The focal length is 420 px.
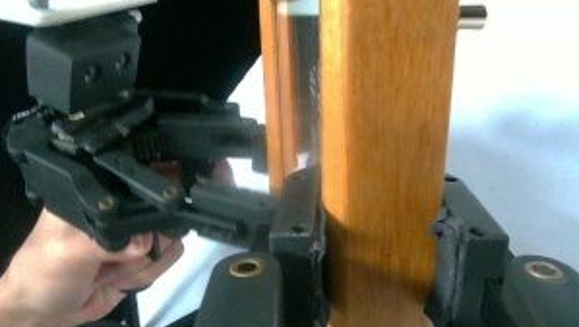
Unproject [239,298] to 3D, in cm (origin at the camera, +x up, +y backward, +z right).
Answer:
(-2.0, -6.1, -0.7)

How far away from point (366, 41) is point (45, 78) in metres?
0.146

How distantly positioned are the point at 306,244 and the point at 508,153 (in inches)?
6.32

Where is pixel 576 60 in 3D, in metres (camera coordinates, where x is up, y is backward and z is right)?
(0.050, -0.194, 0.140)

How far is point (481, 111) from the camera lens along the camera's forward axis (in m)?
0.221

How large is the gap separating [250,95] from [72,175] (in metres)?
0.285

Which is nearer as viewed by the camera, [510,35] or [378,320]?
[378,320]

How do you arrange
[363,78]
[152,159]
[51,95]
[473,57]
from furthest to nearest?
[473,57] → [152,159] → [51,95] → [363,78]

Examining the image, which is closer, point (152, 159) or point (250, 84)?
point (152, 159)

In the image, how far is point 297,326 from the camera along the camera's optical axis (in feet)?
0.247

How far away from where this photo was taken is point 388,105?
71 mm

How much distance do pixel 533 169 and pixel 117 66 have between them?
0.188 m

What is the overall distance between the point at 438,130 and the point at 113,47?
147 millimetres

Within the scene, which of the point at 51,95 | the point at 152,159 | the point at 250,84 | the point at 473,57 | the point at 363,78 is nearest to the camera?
the point at 363,78

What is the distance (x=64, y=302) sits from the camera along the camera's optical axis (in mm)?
221

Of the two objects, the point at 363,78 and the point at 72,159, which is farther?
the point at 72,159

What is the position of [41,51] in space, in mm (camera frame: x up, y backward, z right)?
(41, -163, -89)

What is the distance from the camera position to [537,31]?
22.1 cm

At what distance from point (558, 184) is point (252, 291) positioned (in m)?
0.161

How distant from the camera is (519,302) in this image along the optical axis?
0.059 metres

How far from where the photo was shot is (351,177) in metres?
0.074

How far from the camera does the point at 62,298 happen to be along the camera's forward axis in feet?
0.720

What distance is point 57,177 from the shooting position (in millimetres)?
168
